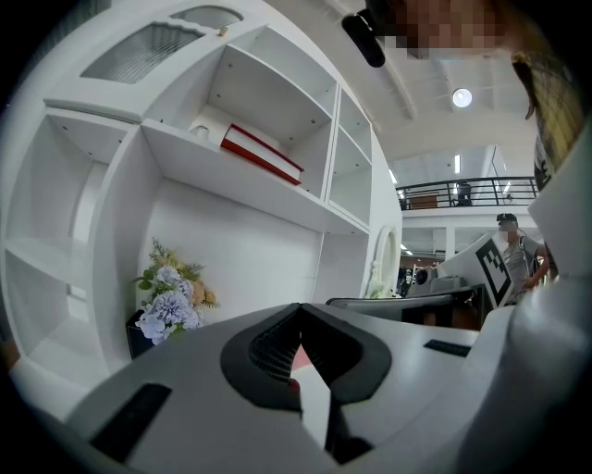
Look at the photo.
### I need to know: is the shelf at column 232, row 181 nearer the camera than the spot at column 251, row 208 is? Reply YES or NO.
YES

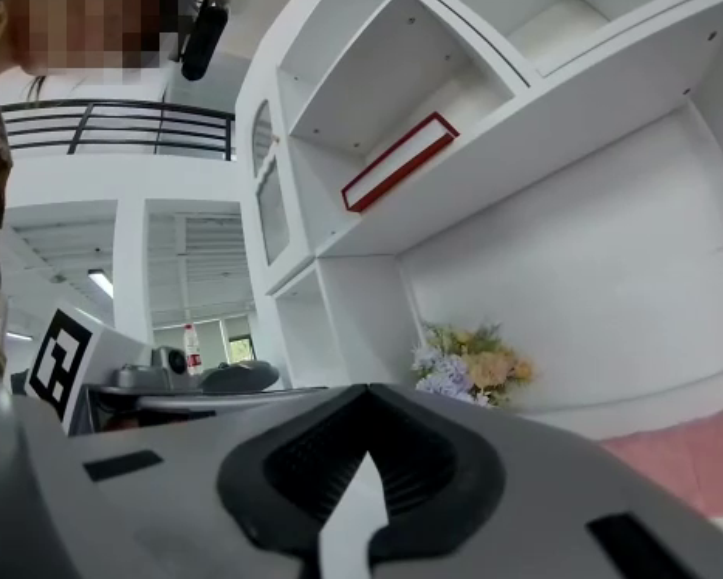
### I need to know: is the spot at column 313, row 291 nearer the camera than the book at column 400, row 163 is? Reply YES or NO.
NO

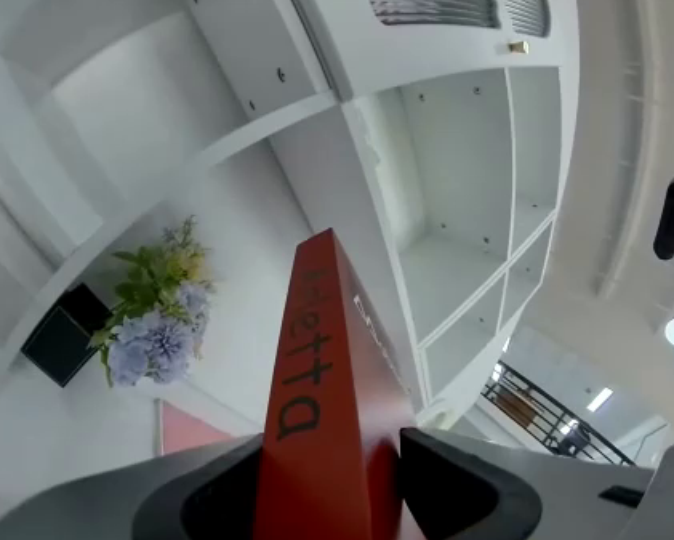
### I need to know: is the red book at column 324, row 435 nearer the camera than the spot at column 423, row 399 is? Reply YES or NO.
YES

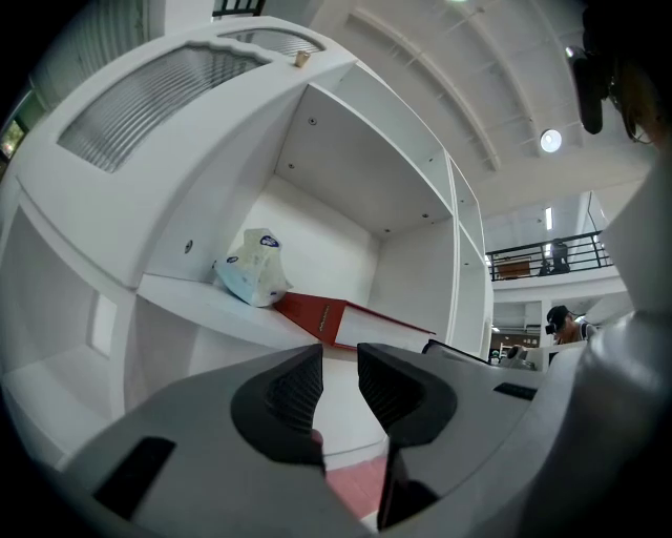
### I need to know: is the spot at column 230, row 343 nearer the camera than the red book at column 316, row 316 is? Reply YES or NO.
NO

